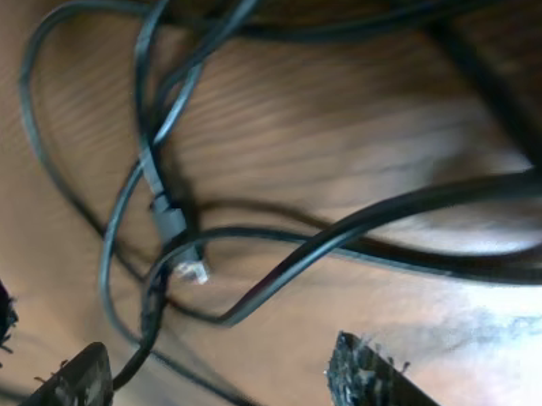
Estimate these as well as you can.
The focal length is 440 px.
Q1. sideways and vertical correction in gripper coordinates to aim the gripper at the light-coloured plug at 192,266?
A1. It's 0.8 cm left and 2.1 cm down in the gripper's frame.

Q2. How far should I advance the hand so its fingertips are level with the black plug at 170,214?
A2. Around 8.3 cm to go.

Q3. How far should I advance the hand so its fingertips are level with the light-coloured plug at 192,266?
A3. Around 8.8 cm to go.

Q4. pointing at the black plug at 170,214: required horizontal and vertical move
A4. Roughly 1.6 cm left and 0.4 cm up.

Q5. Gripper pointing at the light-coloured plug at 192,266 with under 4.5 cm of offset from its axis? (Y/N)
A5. Y

